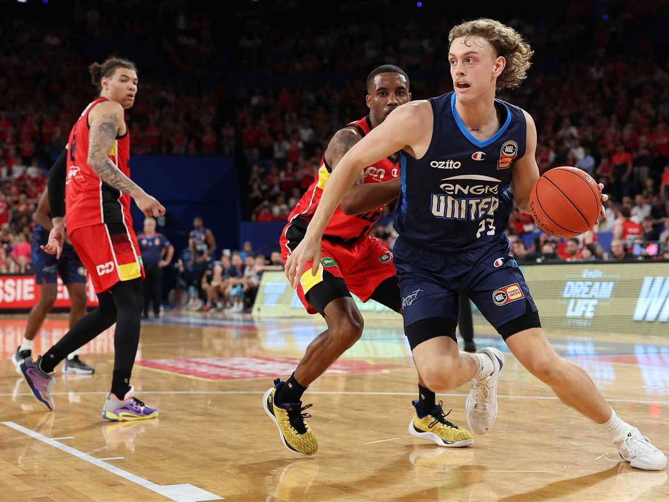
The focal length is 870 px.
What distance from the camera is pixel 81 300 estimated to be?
26.7ft

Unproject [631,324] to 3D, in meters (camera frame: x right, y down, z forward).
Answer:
(3.89, 0.96, 11.41)

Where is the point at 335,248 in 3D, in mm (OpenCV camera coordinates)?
(6, -15, 4926)

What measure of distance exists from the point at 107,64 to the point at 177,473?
10.2ft

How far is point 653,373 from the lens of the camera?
758cm

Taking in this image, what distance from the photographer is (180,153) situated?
23.4 meters

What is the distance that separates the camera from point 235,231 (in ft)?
77.7

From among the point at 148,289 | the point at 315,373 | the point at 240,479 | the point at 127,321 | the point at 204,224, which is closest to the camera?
the point at 240,479

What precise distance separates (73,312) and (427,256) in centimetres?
503

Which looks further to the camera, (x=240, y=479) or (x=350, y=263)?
(x=350, y=263)

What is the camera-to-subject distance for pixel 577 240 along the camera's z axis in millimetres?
13801

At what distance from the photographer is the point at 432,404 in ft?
15.8

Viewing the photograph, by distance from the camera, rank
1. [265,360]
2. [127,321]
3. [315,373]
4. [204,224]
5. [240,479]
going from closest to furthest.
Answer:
1. [240,479]
2. [315,373]
3. [127,321]
4. [265,360]
5. [204,224]

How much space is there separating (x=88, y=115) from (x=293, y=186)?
1710cm

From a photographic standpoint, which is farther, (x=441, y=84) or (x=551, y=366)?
(x=441, y=84)

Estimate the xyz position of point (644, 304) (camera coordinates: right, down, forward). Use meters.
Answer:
(4.03, 0.70, 11.32)

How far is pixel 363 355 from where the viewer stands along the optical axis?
9391 mm

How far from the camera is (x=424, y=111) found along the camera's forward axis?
394cm

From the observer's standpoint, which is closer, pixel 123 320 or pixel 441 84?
pixel 123 320

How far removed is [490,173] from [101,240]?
2841 millimetres

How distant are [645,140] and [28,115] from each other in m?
15.7

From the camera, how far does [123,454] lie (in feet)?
14.5

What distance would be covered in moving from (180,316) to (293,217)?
13195 millimetres
